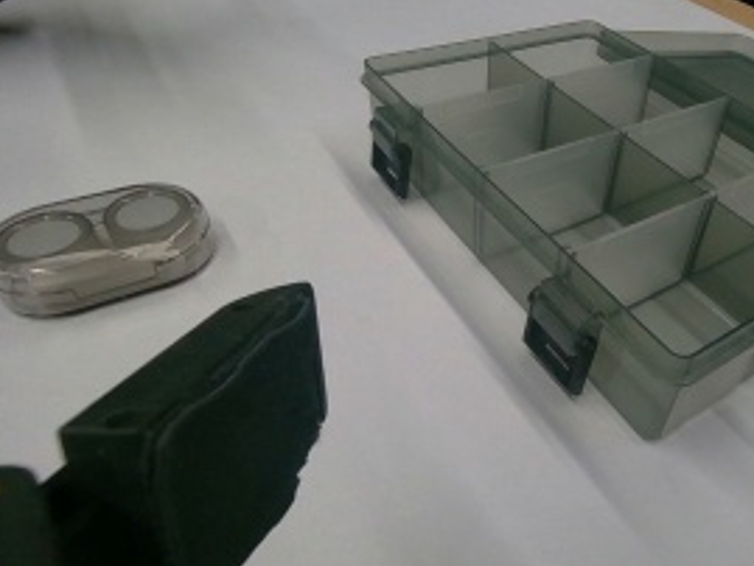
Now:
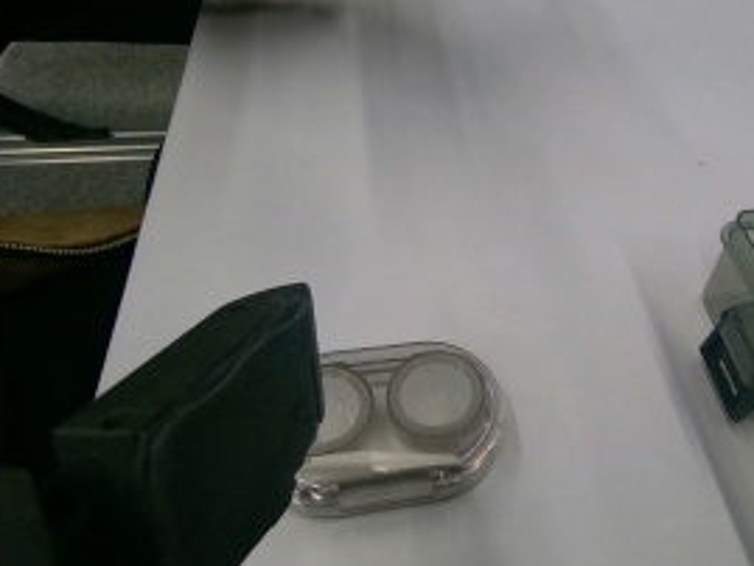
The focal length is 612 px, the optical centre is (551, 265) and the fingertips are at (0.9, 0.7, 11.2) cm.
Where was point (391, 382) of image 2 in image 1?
[105, 214]
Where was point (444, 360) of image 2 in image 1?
[152, 194]
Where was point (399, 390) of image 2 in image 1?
[114, 218]
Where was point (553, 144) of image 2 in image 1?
[245, 82]
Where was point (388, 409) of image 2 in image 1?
[105, 231]
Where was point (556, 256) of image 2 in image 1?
[254, 143]
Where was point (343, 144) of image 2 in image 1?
[49, 109]
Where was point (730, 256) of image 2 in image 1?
[369, 90]
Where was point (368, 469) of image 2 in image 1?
[85, 261]
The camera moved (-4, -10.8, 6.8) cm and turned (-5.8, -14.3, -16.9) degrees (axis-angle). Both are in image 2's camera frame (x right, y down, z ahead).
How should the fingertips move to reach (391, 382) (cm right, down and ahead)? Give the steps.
Match in image 1: (105, 214)
Lens distortion: small
Without the rotation = (105, 214) rotated by (5.8, 14.3, 16.9) degrees = (335, 68)
Parallax in y = 68 - 382 = -314 px
Pixels from centre = 68 - 265 = -197 px
Depth = (focal length · move down - pixels from centre · move ahead) / parallax = (612 · (-10.8) - (-197) · 6.8) / (-314) = (-6609.6 - (-1339.6)) / (-314) = -5270 / (-314) = 16.8 cm
Right of the camera = (x - centre x) · depth / focal length = (391 - 551) · 16.8 / 612 = -4.4 cm
Down from the camera = (y - centre y) · depth / focal length = (382 - 265) · 16.8 / 612 = 3.2 cm
Offset = (right, down, depth) - fingertips = (-4.4, 3.2, 16.8) - (0.9, 0.7, 11.2) = (-5.3, 2.5, 5.6) cm
Between the fingers? no
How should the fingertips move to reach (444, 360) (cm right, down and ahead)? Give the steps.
Match in image 1: (152, 194)
Lens distortion: small
Without the rotation = (152, 194) rotated by (5.8, 14.3, 16.9) degrees = (376, 60)
Parallax in y = 60 - 360 = -300 px
Pixels from centre = 60 - 265 = -205 px
Depth = (focal length · move down - pixels from centre · move ahead) / parallax = (612 · (-10.8) - (-205) · 6.8) / (-300) = (-6609.6 - (-1394)) / (-300) = -5215.6 / (-300) = 17.4 cm
Right of the camera = (x - centre x) · depth / focal length = (444 - 551) · 17.4 / 612 = -3.0 cm
Down from the camera = (y - centre y) · depth / focal length = (360 - 265) · 17.4 / 612 = 2.7 cm
Offset = (right, down, depth) - fingertips = (-3.0, 2.7, 17.4) - (0.9, 0.7, 11.2) = (-3.9, 2.0, 6.2) cm
Between the fingers? no
